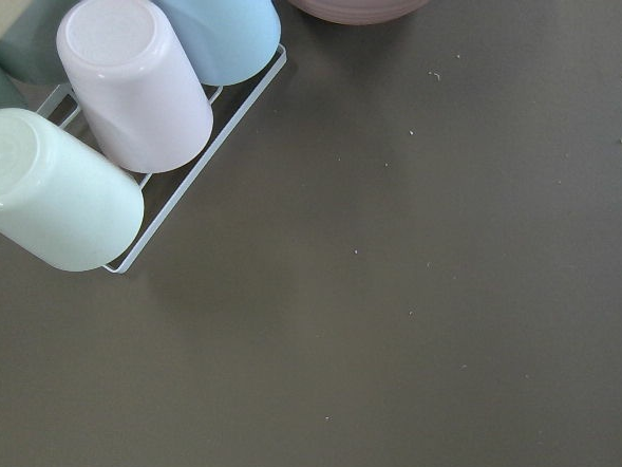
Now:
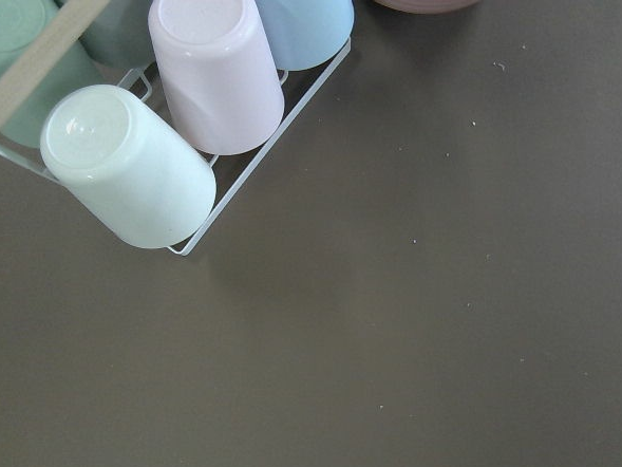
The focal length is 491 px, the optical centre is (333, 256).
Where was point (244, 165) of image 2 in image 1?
[179, 180]
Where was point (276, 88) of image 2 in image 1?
[201, 105]
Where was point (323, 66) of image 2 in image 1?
[255, 79]
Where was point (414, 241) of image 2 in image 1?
[355, 251]
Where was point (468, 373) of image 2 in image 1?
[412, 381]
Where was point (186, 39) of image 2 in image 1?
[97, 60]
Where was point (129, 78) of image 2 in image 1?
[56, 95]
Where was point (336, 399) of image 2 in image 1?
[281, 414]
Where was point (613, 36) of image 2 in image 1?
[544, 44]
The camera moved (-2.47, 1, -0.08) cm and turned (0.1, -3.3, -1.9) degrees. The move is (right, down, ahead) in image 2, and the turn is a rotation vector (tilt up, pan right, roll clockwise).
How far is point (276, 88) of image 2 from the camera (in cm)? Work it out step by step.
Match in image 1: (201, 105)
Lens distortion: small
With the camera's turn undone = (201, 105) rotated by (-0.1, 3.3, 1.9) degrees = (236, 104)
Parallax in x = 236 - 276 = -40 px
Pixels from centre = 236 - 333 = -97 px
Depth = (focal length * move right - pixels from centre * move ahead) / parallax = (491 * (-2.47) - (-97) * (-0.08)) / (-40) = (-1212.77 - 7.76) / (-40) = -1220.53 / (-40) = 30.5 cm
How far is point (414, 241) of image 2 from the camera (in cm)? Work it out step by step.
Match in image 1: (355, 251)
Lens distortion: small
With the camera's turn undone = (355, 251) rotated by (-0.1, 3.3, 1.9) degrees = (384, 253)
Parallax in x = 384 - 414 = -30 px
Pixels from centre = 384 - 333 = 51 px
Depth = (focal length * move right - pixels from centre * move ahead) / parallax = (491 * (-2.47) - 51 * (-0.08)) / (-30) = (-1212.77 - (-4.08)) / (-30) = -1208.69 / (-30) = 40.3 cm
